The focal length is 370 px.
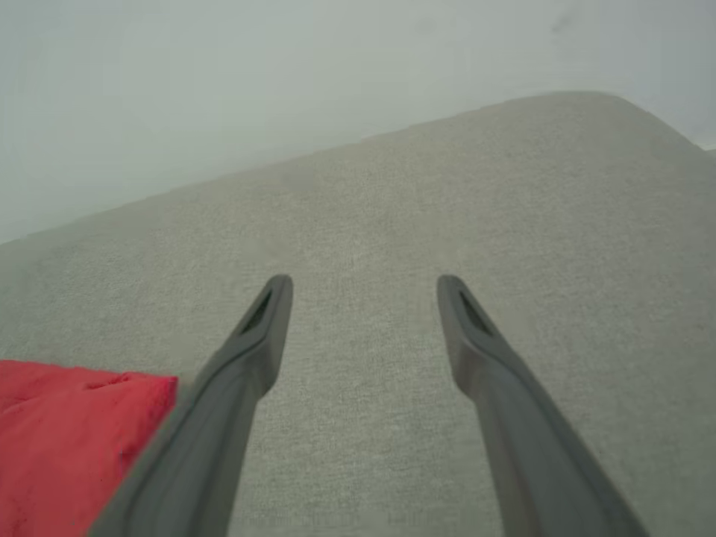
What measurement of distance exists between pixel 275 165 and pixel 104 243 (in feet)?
0.75

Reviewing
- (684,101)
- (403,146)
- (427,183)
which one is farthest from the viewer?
(684,101)

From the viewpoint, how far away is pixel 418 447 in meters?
0.20

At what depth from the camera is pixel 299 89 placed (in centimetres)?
58.9

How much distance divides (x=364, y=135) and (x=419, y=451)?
0.56 meters

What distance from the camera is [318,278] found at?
0.29 metres

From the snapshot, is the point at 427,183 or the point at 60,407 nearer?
the point at 60,407

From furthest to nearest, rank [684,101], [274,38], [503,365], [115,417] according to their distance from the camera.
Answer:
[684,101]
[274,38]
[115,417]
[503,365]

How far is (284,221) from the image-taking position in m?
0.36

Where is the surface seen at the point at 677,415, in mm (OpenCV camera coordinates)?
(164, 76, 180)

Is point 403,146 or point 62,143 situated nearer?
point 403,146

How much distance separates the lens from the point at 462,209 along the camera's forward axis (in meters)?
0.31

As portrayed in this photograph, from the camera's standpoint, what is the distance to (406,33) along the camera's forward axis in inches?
21.20

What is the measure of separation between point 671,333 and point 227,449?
249 mm

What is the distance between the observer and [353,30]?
53.3 centimetres

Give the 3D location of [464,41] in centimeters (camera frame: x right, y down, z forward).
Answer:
(16.3, -35.0, 54.9)

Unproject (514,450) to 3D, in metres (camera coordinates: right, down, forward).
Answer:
(0.027, 0.031, 0.061)

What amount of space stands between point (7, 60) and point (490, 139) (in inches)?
28.78

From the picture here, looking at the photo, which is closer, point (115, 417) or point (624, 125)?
point (115, 417)

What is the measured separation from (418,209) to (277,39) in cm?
40.1

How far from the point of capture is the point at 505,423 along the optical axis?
6.5 cm

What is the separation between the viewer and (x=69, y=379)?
27.5 centimetres

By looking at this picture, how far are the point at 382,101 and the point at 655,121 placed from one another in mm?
384
